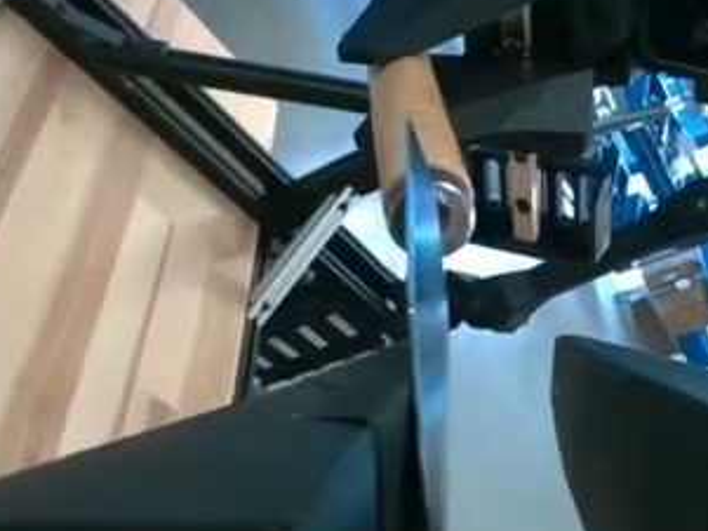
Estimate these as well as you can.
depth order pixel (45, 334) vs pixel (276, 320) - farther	pixel (276, 320)
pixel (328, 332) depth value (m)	0.90
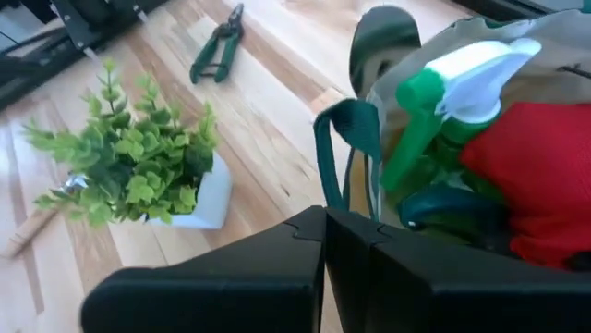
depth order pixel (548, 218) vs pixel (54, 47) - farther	pixel (54, 47)
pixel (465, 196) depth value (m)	0.17
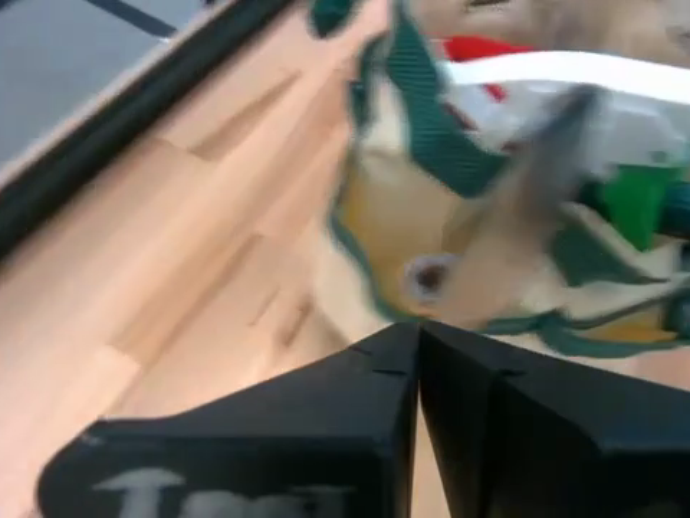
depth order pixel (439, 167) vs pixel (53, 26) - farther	pixel (53, 26)
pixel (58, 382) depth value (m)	0.22
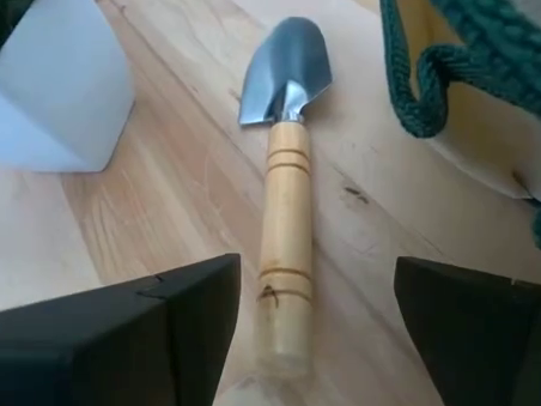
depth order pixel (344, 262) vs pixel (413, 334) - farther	pixel (344, 262)
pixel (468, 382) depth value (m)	0.08
